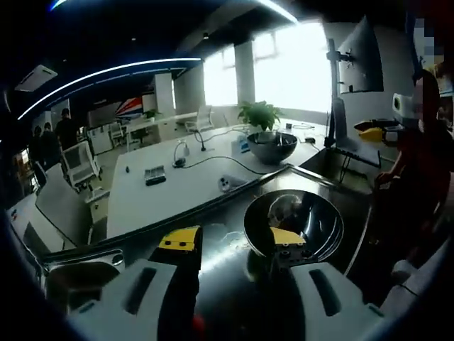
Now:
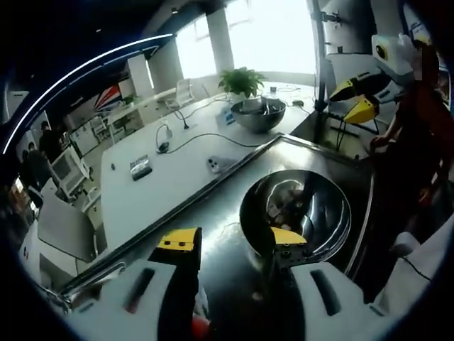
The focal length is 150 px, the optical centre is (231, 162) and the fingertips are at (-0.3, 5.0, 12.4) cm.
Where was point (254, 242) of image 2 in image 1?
[255, 243]
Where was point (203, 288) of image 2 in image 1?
[204, 290]
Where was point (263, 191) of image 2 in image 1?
[265, 205]
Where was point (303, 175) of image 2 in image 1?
[304, 194]
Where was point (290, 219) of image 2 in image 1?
[289, 228]
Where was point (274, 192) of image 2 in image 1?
[276, 203]
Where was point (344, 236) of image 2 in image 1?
[337, 241]
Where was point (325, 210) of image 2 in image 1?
[319, 224]
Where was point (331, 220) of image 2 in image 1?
[325, 230]
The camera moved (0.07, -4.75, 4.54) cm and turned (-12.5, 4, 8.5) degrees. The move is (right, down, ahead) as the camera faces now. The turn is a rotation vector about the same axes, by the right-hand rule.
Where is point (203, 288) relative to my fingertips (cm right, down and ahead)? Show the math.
Match in image 1: (204, 290)
Lens distortion: too large to triangulate
Depth ≈ 20.5 cm
Right of the camera ≈ -5.2 cm
Down from the camera ≈ 23.8 cm
Offset = (right, down, depth) - fingertips = (-5.2, 23.8, 20.5) - (-0.3, 5.0, 12.4) = (-4.9, 18.8, 8.1) cm
Between the fingers? no
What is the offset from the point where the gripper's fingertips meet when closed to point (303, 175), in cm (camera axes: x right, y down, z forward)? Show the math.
Match in image 1: (304, 194)
Lens distortion: small
Without the rotation = (304, 194) rotated by (12.5, -4, -8.5) degrees = (292, 151)
Shift in y = 151 - 175 = -24 px
Pixels from centre = 151 - 162 = -11 px
Depth = (focal length × move down - pixels from centre × move ahead) / shift = (150 × (-4.75) - (-11) × 4.54) / (-24) = (-712.5 - (-49.94)) / (-24) = -662.56 / (-24) = 27.6 cm
Right of the camera ≈ 14.3 cm
Down from the camera ≈ 2.6 cm
Offset = (right, down, depth) - fingertips = (14.3, 2.6, 27.6) - (-0.3, 5.0, 12.4) = (14.6, -2.4, 15.2) cm
Between the fingers? no
